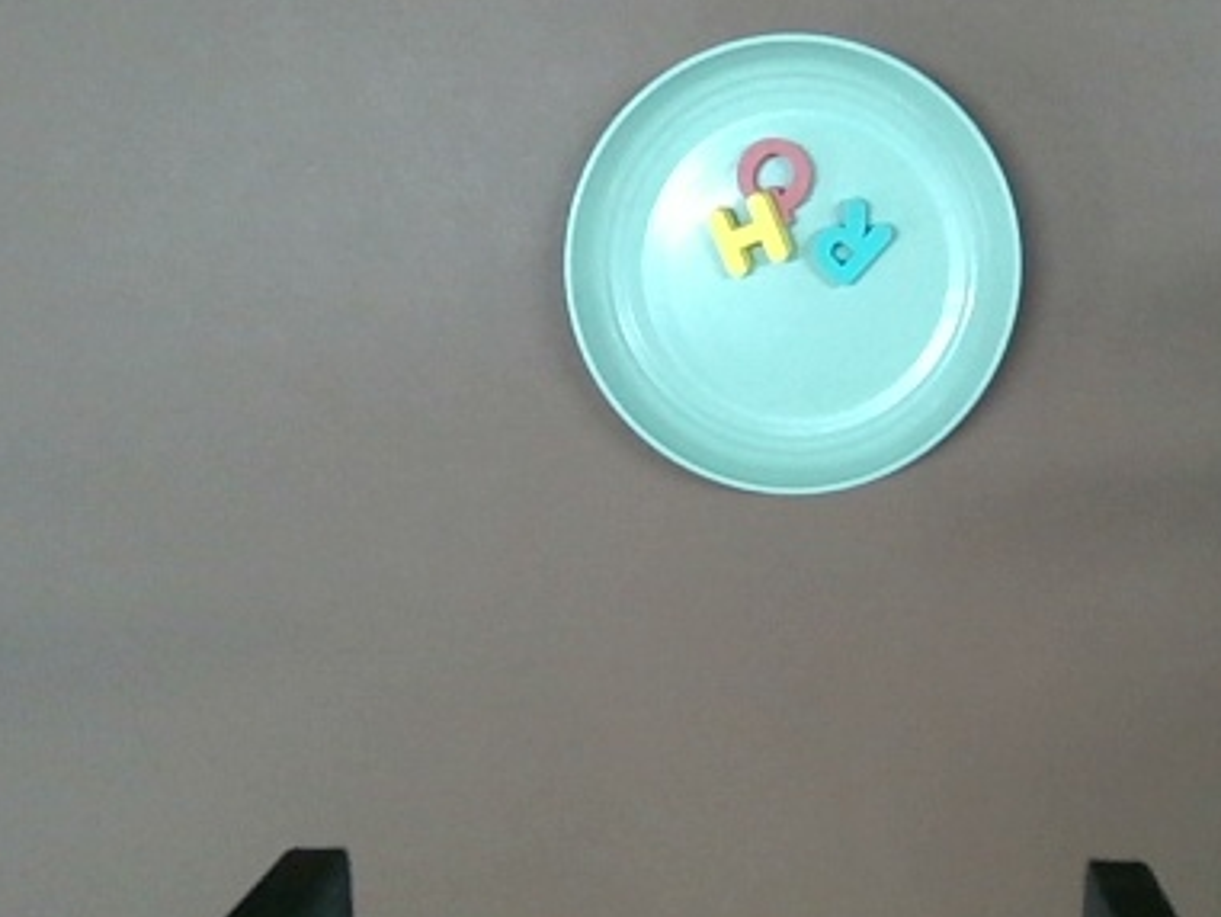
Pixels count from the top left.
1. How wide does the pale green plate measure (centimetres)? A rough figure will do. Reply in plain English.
About 20 centimetres.
